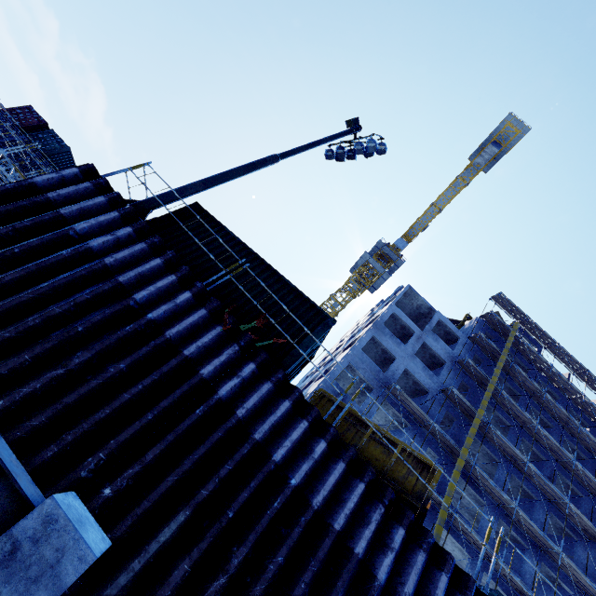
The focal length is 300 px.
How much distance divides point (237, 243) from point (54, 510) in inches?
302

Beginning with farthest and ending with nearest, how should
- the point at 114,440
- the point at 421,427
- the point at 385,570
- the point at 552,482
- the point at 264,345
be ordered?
the point at 552,482 > the point at 421,427 > the point at 264,345 > the point at 385,570 > the point at 114,440

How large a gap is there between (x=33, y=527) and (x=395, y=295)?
34.0 m

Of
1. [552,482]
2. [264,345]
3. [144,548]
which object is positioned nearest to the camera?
[144,548]

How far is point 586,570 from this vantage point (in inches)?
897

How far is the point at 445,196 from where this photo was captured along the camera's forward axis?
153 ft

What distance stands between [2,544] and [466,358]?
30.9 meters

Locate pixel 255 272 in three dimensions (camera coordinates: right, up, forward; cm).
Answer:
(-124, 75, 871)

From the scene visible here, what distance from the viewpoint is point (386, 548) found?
515 cm

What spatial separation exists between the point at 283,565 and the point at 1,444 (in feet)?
13.9

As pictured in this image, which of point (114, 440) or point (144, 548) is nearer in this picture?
point (144, 548)

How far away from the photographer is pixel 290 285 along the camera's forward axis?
8.73 meters

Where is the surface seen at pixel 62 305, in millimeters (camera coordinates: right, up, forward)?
(-4183, -141, 5301)

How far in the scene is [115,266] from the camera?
19.9ft

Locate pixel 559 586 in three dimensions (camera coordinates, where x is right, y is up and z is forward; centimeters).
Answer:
(2031, -2241, 2317)

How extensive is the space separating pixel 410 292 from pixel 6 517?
33689 mm

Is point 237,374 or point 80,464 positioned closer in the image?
point 80,464

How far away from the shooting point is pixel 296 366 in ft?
28.9

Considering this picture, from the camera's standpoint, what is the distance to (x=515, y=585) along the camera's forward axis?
19984mm

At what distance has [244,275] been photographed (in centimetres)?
860

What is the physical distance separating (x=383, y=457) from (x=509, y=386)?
99.0 ft

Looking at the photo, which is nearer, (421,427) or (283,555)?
(283,555)

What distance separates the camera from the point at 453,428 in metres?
25.3
